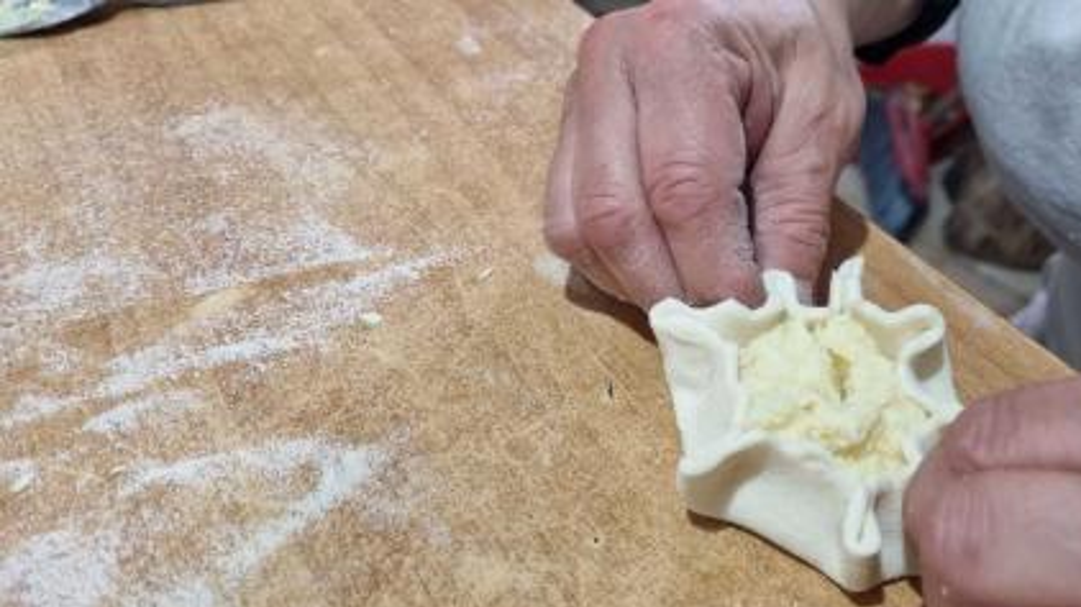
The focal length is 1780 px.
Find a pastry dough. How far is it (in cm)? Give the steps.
Pixel: (808, 418)
Edge pixels: (721, 303), (913, 569)
Size in the image = √((913 − 721)² + (569 − 303)²) = 328 px
Physical size ≈ 6.8 cm
Depth = focal length × physical size / size in the image = 1780 × 6.8 / 328 = 36.9 cm
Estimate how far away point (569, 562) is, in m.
0.361
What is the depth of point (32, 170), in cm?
44.3
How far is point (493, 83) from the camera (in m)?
0.486
